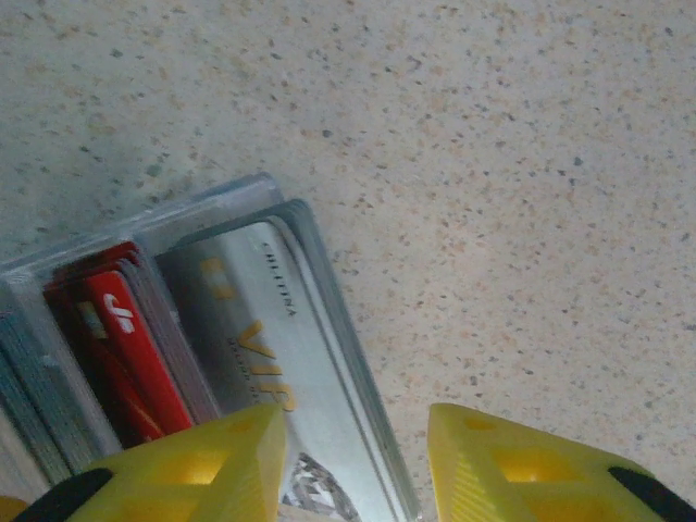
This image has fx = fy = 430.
1. Which of the spot at column 423, row 117 and the silver VIP card at column 256, row 348 is at the front, depth-wise?
the silver VIP card at column 256, row 348
2. Estimate depth: the spot at column 310, row 52. No need to be exact.
153 mm
3. Say the depth of the spot at column 411, row 299. No need to be exact.
176 mm
4. Compute the depth of the spot at column 513, row 184 in camera coordinates. No need to be exact.
179 mm
